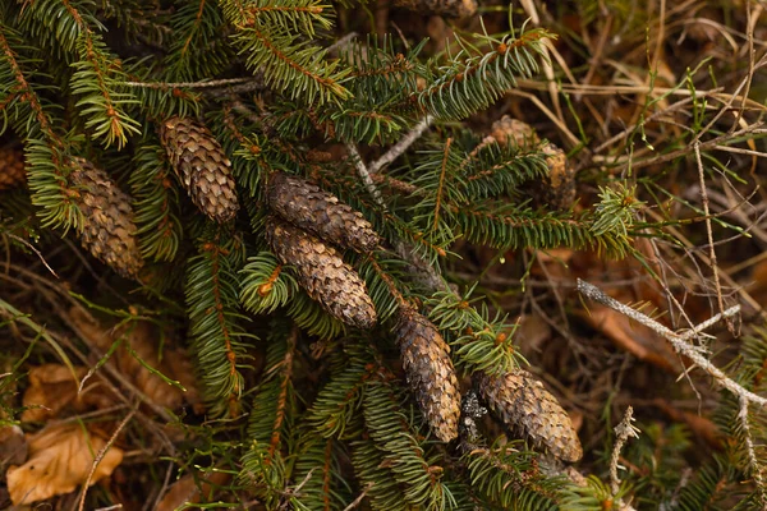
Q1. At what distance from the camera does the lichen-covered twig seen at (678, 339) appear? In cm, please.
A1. 64.7 centimeters

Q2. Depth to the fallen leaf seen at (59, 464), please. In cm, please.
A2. 71.0 centimeters

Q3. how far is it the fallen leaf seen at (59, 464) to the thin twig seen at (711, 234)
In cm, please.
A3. 46.8 centimeters

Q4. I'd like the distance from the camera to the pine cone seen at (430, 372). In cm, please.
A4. 61.6 centimeters

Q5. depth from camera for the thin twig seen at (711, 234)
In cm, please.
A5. 70.1 centimeters

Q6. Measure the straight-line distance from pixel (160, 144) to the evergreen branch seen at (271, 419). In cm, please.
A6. 18.9 centimeters

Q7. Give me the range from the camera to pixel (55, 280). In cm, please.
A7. 73.6 centimeters

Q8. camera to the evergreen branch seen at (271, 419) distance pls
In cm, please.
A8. 67.6 centimeters

